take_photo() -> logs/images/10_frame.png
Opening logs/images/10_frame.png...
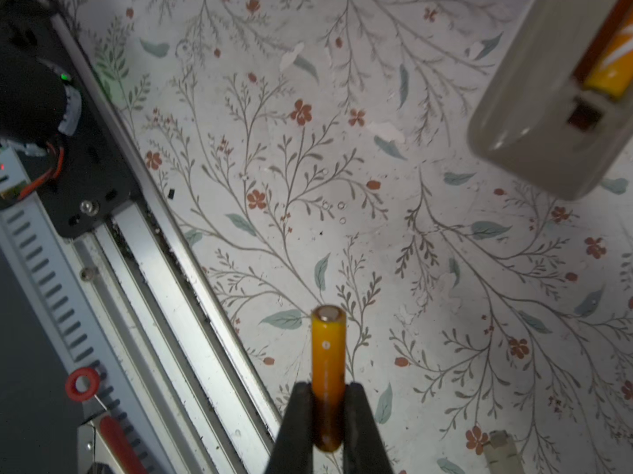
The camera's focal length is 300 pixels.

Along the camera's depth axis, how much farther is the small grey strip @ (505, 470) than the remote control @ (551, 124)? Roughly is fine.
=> roughly 137 mm
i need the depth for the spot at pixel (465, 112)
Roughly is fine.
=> roughly 237 mm
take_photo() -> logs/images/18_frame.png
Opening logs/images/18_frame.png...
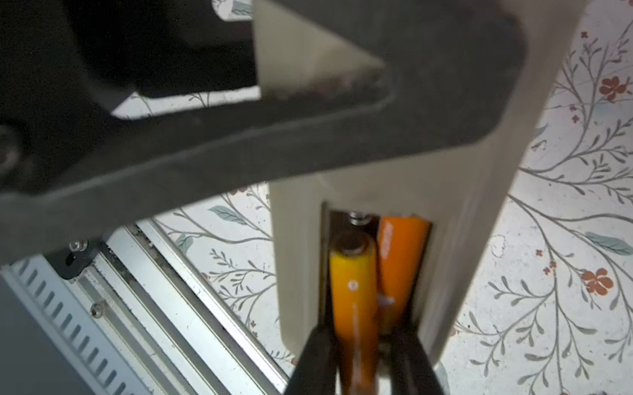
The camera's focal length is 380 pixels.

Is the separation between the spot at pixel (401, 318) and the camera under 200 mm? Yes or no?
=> yes
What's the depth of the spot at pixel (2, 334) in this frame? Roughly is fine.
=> roughly 371 mm
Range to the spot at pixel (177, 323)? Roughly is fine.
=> roughly 312 mm
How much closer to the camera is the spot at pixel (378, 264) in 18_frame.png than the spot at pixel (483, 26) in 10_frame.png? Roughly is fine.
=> 157 mm
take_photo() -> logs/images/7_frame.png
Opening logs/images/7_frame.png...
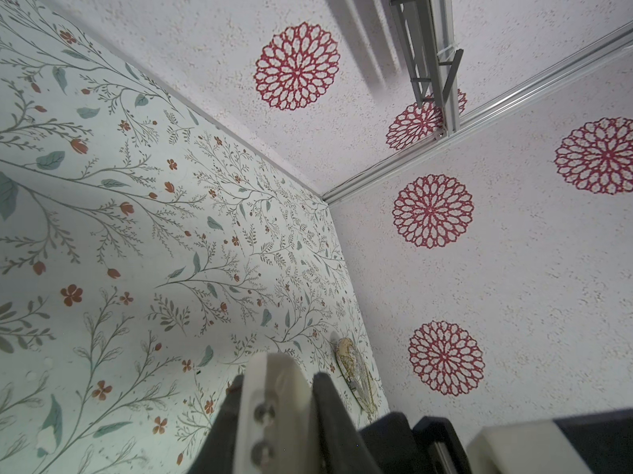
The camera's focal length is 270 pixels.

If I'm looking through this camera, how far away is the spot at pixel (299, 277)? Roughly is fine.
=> roughly 567 mm
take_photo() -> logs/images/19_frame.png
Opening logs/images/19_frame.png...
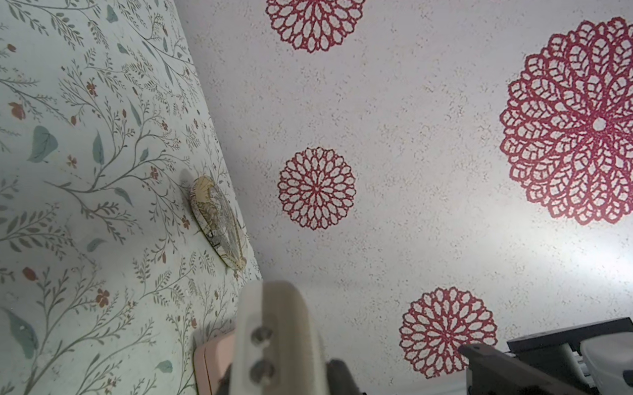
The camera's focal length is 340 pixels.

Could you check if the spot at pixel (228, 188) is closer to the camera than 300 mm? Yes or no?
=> no
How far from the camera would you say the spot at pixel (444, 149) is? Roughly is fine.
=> roughly 734 mm
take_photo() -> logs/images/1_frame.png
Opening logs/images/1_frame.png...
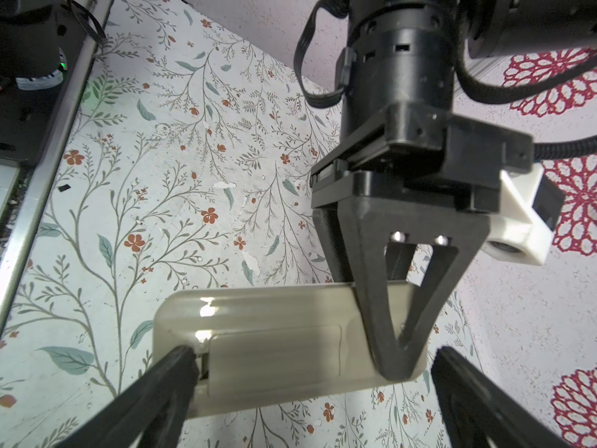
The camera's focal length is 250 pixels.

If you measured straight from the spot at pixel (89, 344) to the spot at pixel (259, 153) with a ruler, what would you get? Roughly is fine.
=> roughly 279 mm
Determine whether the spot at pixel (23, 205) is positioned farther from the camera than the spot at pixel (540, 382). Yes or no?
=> no
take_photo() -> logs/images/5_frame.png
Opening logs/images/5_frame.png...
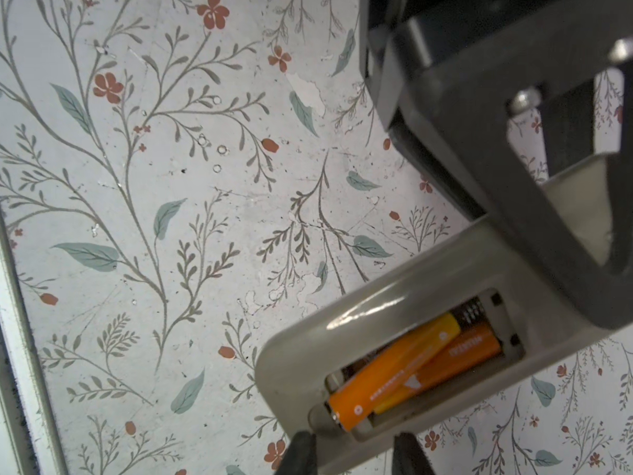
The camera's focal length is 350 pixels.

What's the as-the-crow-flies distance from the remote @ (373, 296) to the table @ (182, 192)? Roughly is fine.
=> roughly 177 mm
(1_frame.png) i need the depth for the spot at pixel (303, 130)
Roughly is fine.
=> roughly 471 mm
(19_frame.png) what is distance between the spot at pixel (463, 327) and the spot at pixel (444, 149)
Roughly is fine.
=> roughly 376 mm
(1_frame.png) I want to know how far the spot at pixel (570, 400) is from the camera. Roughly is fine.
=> roughly 440 mm
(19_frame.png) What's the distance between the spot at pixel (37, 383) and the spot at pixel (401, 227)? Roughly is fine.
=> roughly 669 mm
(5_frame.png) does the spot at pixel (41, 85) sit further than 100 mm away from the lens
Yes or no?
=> yes
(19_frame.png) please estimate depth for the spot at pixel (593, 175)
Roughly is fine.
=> roughly 740 mm
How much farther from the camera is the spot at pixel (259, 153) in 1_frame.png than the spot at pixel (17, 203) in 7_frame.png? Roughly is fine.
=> 191 mm
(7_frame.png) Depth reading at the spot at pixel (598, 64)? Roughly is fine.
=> roughly 712 mm
